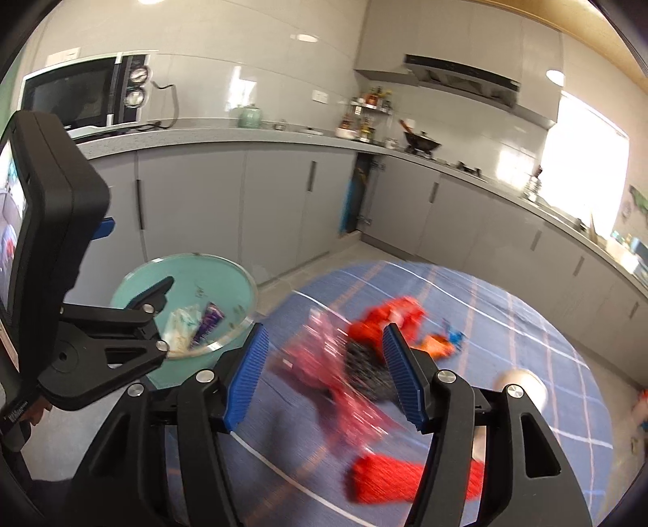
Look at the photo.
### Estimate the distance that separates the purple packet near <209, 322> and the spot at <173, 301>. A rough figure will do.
Estimated: 8 cm.

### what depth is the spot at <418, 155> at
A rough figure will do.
About 170 cm.

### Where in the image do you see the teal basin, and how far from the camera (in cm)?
<134, 288>, 31 cm

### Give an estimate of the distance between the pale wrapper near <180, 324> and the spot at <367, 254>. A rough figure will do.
Around 161 cm, point to point.

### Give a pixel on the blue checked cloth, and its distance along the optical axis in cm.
<527, 333>, 33 cm

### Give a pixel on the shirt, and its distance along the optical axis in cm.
No shirt in view, so I can't say.

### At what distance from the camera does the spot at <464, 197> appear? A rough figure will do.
Its depth is about 148 cm.

